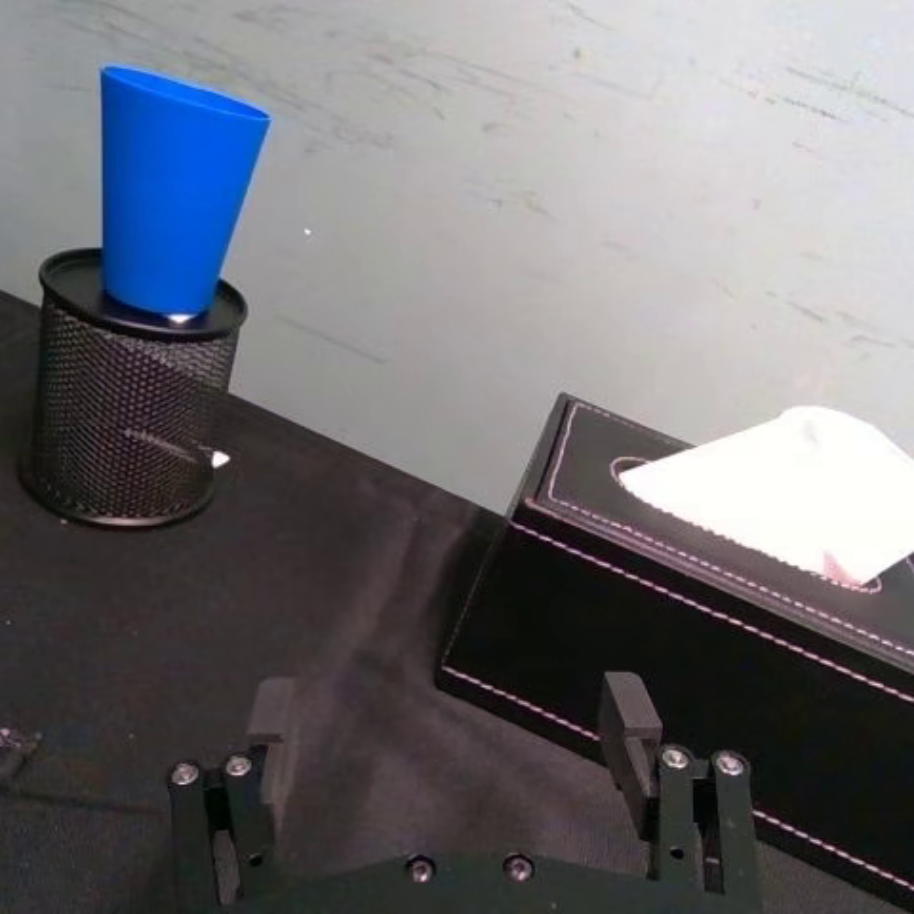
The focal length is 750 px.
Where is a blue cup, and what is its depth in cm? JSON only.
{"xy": [181, 143], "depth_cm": 26.3}
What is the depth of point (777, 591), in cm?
26.4
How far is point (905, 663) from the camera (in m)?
0.25
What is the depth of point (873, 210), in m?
0.54
